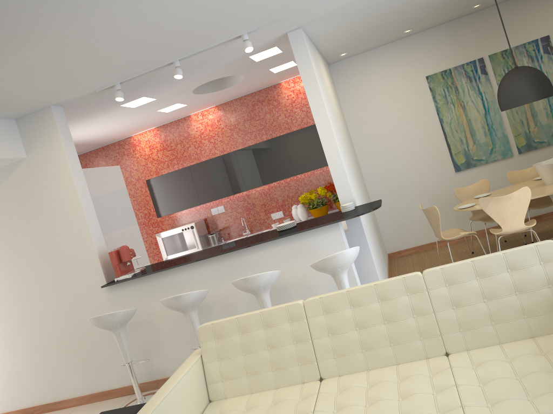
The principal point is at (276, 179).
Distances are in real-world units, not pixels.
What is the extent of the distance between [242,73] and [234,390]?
421 centimetres

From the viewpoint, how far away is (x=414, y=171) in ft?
23.9

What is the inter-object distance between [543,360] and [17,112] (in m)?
5.03

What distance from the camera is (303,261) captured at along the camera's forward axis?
4570mm

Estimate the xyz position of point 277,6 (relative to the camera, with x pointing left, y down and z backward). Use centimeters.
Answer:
(-1, -153, -422)

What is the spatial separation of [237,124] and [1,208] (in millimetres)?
3721

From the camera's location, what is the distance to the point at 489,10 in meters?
6.89

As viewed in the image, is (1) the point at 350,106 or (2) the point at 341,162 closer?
(2) the point at 341,162

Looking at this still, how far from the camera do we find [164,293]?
492cm

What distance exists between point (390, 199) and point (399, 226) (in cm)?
44

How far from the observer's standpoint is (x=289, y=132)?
7311 millimetres

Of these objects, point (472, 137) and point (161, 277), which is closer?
point (161, 277)

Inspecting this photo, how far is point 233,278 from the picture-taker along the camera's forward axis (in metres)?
4.74

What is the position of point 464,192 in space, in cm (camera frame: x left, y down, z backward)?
(-253, 18, -643)

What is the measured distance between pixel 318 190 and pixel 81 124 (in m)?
3.40

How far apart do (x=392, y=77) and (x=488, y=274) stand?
4.91 m

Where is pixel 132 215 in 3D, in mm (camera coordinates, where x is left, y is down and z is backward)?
(1882, 479, -6252)

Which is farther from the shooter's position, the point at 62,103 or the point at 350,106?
the point at 350,106

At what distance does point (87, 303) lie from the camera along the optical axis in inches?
202

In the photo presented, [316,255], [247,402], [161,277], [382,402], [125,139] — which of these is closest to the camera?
[382,402]

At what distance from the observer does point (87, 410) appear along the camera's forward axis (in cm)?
503

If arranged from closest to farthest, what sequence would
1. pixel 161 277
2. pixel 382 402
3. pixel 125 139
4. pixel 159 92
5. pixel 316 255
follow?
pixel 382 402
pixel 316 255
pixel 161 277
pixel 159 92
pixel 125 139

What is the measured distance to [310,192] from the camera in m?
7.66
